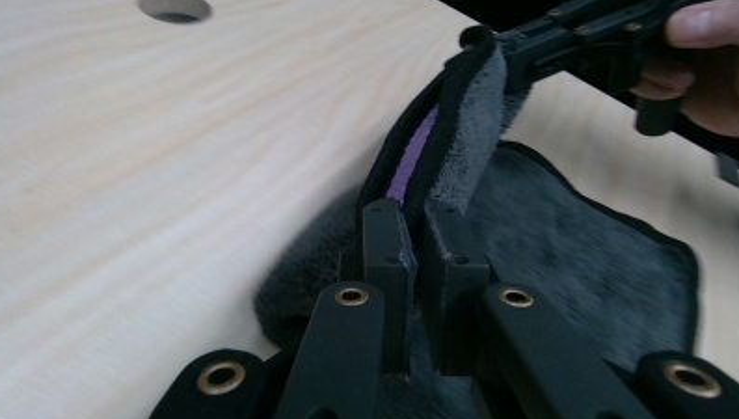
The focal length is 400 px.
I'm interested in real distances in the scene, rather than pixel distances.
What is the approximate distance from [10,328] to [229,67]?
18.9cm

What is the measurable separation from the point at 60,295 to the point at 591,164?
0.337 meters

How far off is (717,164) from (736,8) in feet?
0.793

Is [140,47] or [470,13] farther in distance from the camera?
[470,13]

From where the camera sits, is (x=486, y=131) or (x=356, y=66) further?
(x=356, y=66)

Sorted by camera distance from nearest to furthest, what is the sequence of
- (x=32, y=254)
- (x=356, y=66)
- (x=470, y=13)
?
(x=32, y=254)
(x=356, y=66)
(x=470, y=13)

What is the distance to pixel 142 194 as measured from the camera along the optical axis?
0.189m

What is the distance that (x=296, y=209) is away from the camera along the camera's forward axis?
0.686ft

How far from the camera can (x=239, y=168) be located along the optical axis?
0.216 meters

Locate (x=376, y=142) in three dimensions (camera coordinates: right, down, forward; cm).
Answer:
(0.5, -4.3, 26.0)

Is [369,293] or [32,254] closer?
[369,293]

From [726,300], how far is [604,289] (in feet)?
0.317

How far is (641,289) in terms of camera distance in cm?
23.6

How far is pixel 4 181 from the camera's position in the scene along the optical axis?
0.574 ft

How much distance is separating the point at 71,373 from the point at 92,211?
0.071 m

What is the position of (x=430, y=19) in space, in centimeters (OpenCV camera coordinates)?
(6.2, -19.3, 40.4)

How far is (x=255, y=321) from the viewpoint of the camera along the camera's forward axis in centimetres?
16.7

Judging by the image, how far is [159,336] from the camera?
15.3cm

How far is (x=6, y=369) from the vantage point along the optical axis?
0.134m

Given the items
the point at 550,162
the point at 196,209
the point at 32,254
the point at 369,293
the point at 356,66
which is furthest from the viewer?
the point at 356,66

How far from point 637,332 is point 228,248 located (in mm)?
217

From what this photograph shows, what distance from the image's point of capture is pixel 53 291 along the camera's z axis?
0.501ft

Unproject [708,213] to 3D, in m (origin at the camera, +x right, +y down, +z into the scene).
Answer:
(0.266, 0.003, 0.313)
